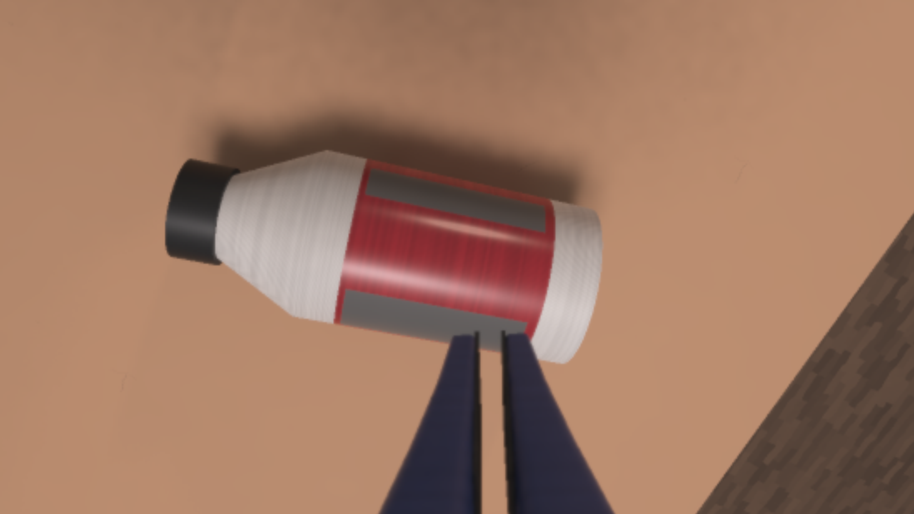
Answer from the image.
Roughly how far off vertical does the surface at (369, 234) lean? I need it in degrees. 62
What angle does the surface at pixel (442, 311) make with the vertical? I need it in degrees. 77
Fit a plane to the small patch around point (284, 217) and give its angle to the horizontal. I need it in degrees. 39
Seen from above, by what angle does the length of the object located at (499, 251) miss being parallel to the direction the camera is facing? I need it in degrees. 73
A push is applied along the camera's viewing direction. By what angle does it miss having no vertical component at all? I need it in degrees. 68
